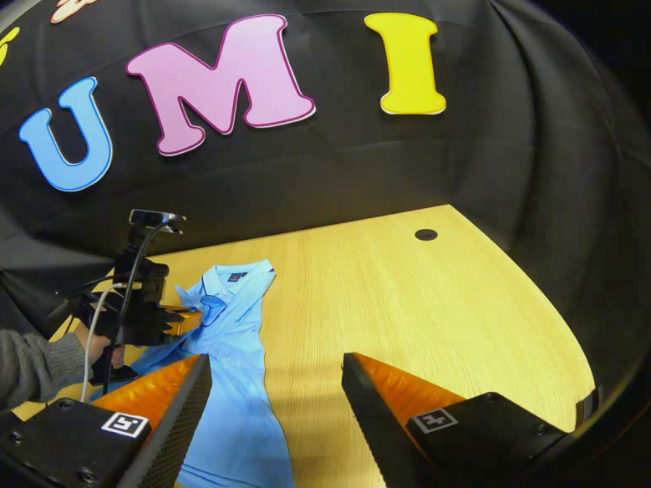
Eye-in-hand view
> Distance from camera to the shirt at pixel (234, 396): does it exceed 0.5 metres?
no
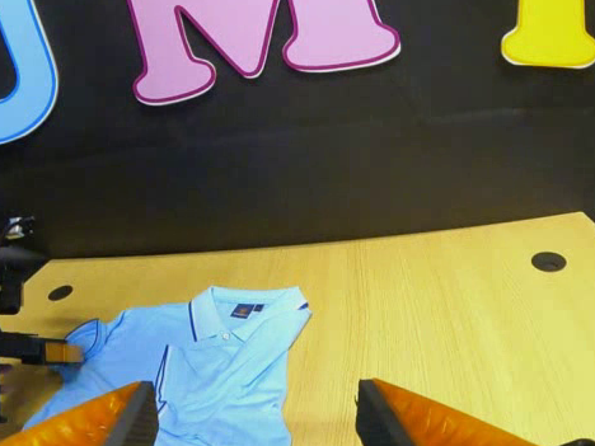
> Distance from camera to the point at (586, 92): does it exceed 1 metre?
no
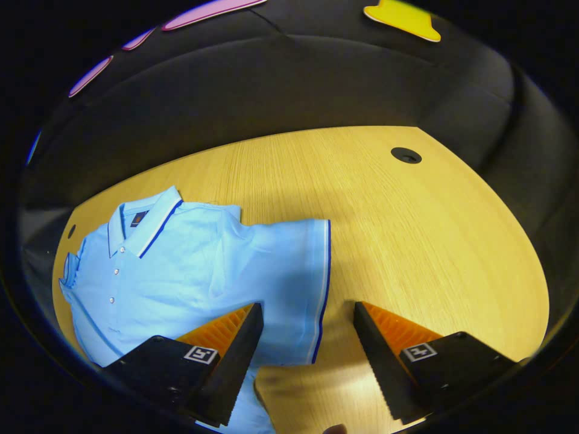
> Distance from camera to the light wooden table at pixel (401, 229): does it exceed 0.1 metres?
yes
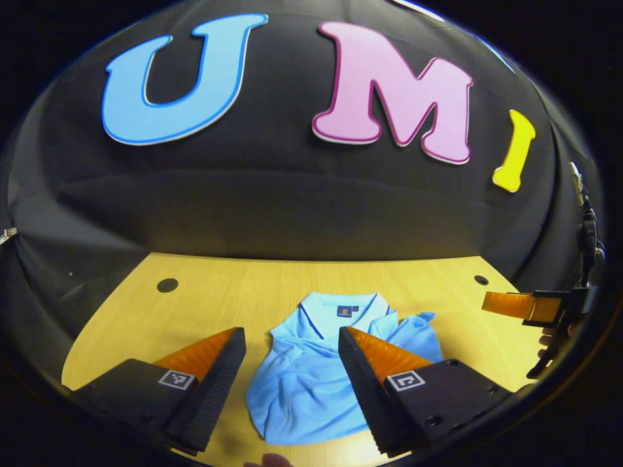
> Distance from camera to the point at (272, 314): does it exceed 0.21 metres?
yes
